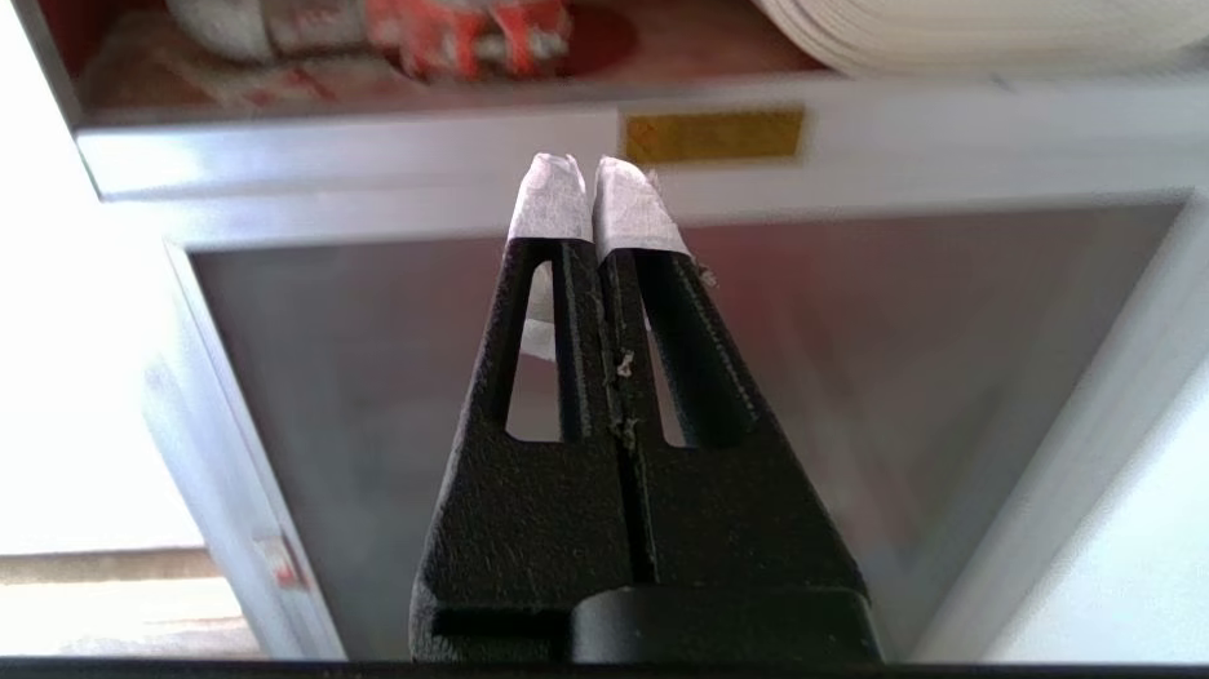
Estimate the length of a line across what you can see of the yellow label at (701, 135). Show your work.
Real span ≈ 9.4 cm
Edges: (618, 140), (807, 130)
Span in pixels = √((807 − 618)² + (140 − 130)²) = 189 px
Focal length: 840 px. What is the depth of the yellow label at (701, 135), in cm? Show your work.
Distance from the camera = focal length × real span ÷ span in pixels = 840 × 9.4 ÷ 189 = 41.8 cm
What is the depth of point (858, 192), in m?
0.440
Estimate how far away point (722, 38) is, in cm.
46.7
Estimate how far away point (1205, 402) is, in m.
0.546
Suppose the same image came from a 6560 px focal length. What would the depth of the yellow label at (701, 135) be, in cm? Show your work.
Distance from the camera = focal length × real span ÷ span in pixels = 6560 × 9.4 ÷ 189 = 326.3 cm
